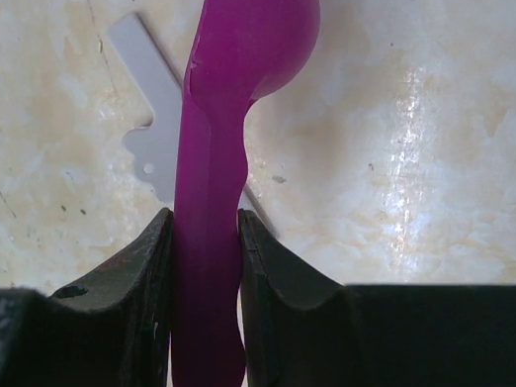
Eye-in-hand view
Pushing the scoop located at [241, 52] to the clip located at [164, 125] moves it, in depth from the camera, farther
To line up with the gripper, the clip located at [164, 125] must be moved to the right in this image.
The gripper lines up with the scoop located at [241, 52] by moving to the right.
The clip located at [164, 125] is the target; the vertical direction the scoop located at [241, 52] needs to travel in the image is down.
